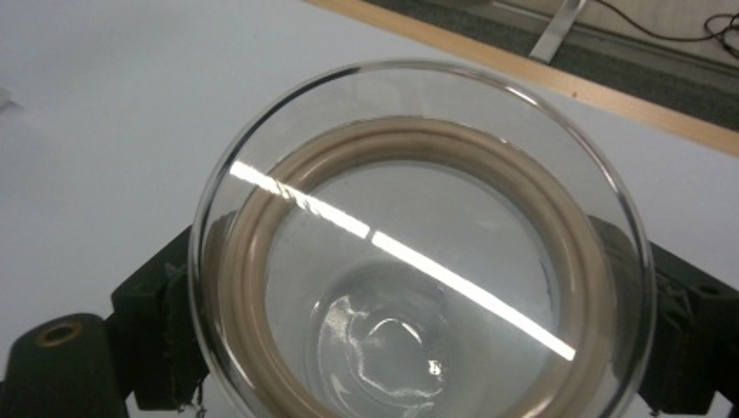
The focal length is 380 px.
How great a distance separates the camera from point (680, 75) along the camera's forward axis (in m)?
1.199

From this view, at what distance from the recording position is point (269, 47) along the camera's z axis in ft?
0.877

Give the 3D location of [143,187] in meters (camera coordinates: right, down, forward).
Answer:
(-0.123, -0.012, 0.206)

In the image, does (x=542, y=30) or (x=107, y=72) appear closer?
(x=107, y=72)

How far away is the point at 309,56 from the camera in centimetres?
26.2

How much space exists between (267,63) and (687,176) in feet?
0.866

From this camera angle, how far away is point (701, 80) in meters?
1.187

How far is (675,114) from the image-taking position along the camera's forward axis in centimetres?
24.6

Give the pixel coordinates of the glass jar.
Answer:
(419, 262)

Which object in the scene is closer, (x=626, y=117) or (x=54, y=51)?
(x=626, y=117)

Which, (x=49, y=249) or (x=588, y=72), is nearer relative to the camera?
(x=49, y=249)

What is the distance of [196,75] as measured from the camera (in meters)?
0.252

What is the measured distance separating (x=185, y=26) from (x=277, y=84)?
0.100 meters

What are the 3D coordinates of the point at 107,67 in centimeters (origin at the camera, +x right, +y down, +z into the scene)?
(-17.8, -9.8, 25.7)

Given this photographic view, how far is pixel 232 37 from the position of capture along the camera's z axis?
0.897 ft

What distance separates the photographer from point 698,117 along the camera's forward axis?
111.2 cm

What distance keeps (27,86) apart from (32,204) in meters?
0.101

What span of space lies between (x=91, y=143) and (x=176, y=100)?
55 millimetres
